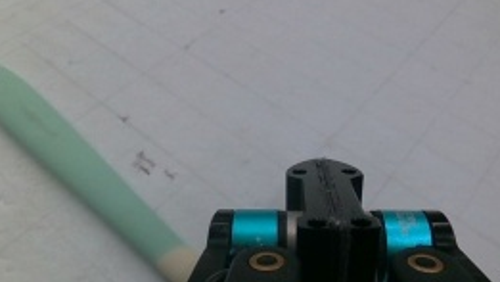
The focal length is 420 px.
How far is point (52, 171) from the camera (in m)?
0.130
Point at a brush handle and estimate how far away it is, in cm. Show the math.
Location: (16, 104)
Edges: (67, 186), (99, 153)
Size in the image = sqrt((99 - 67)^2 + (186 - 153)^2) = 46 px
Actual size ≈ 1.5 cm
Depth = focal length * actual size / size in the image = 420 * 1.5 / 46 = 13.7 cm
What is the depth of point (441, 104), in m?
0.156
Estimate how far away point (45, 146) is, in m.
0.133
